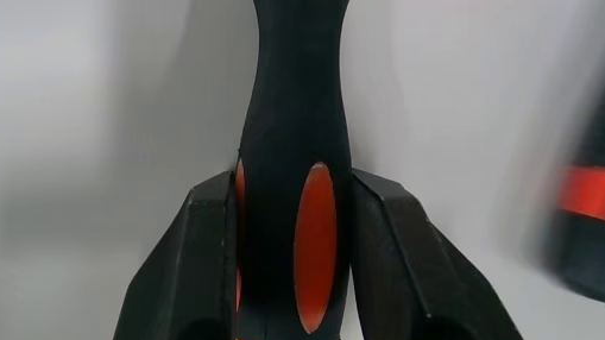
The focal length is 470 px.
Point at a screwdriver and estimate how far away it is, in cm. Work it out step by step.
Location: (294, 150)
Edge pixels: (238, 160), (350, 160)
Size in pixels = 350 − 238 = 112 px
Real size ≈ 2.1 cm
Distance from the camera = focal length × real size ÷ size in pixels = 470 × 2.1 ÷ 112 = 8.8 cm
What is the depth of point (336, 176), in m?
0.085
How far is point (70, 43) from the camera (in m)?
0.095
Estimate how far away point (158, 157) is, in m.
0.100
